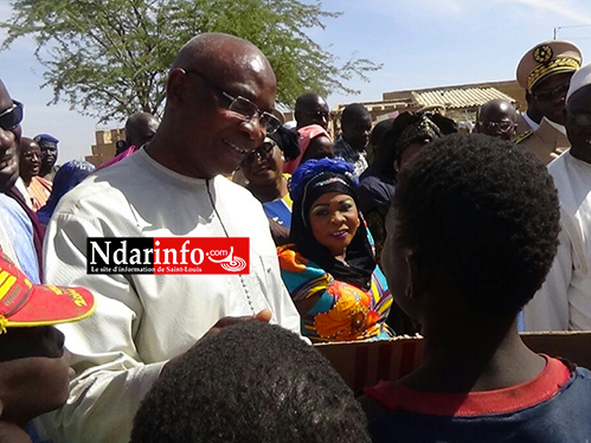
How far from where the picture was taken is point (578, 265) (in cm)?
283

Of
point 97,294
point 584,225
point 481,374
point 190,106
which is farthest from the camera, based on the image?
point 584,225

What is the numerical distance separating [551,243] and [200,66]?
1.22m

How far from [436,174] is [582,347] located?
585 mm

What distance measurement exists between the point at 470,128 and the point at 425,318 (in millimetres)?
7371

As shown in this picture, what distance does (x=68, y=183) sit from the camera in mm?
5447

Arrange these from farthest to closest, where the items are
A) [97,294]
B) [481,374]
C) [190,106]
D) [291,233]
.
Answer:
[291,233]
[190,106]
[97,294]
[481,374]

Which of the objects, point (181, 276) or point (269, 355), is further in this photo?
point (181, 276)

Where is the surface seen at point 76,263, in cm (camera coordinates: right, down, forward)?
(-58, 11, 188)

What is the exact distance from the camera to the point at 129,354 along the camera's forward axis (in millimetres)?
1873

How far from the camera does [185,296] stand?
1961 millimetres

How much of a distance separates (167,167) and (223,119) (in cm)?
23

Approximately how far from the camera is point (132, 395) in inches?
66.8

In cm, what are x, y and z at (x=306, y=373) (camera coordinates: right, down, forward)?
(2, 24, 113)

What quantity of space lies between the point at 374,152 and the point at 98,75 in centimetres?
1615

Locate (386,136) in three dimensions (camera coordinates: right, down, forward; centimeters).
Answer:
(60, -55, 461)

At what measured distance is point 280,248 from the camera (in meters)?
3.63

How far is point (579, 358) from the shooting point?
1.69 metres

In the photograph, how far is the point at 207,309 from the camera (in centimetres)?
200

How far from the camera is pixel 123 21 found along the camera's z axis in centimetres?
2046

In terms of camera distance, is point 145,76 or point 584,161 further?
point 145,76

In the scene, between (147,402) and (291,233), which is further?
(291,233)

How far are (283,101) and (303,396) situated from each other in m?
20.1
